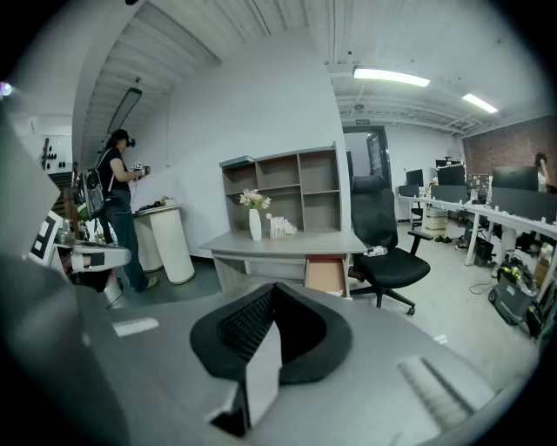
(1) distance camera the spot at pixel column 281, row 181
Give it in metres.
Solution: About 1.005 metres
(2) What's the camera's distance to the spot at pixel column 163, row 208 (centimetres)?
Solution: About 89.9 centimetres
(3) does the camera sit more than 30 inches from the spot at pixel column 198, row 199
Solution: Yes
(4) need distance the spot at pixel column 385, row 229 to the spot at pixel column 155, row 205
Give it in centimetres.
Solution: About 237.5 centimetres
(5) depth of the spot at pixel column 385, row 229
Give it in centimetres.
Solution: About 100.2 centimetres
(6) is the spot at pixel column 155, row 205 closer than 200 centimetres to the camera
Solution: Yes
